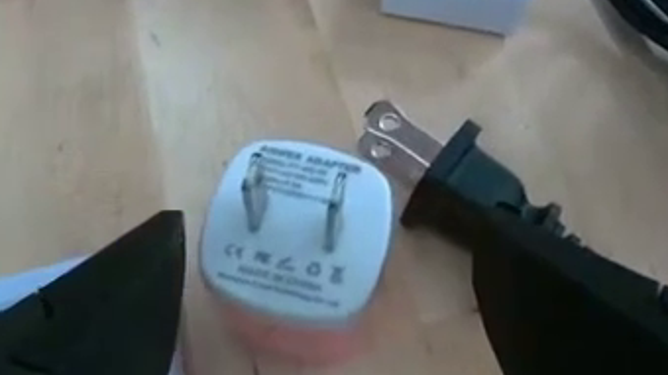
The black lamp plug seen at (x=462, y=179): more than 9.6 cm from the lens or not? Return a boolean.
True
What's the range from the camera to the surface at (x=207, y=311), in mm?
Close to 135 mm.
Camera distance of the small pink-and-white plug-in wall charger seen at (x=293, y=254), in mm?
104 mm or so.
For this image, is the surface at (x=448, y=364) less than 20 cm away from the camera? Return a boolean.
True
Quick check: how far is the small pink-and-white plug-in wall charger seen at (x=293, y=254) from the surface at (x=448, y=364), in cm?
The distance is about 5 cm.
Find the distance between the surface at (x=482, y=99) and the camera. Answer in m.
Around 0.16 m.
